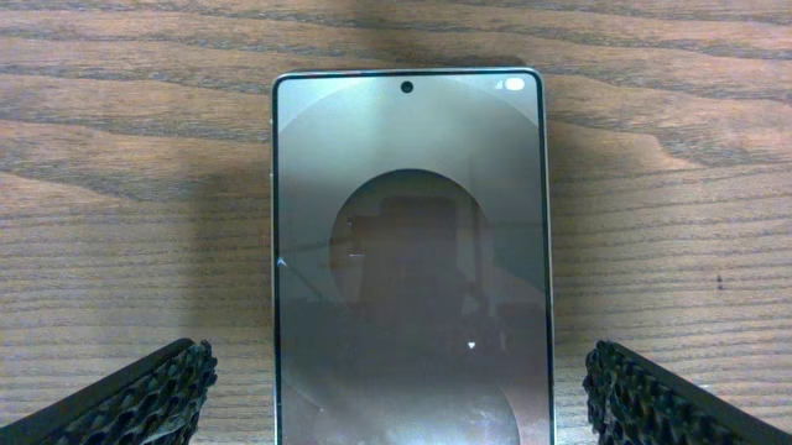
Which side of the fingers is the phone at pixel column 413, row 282 on, and how far over?
Right 0.5 centimeters
How much further along its pointing direction must the tool tip go to reach the level of the phone at pixel column 413, row 282?
2.2 centimeters
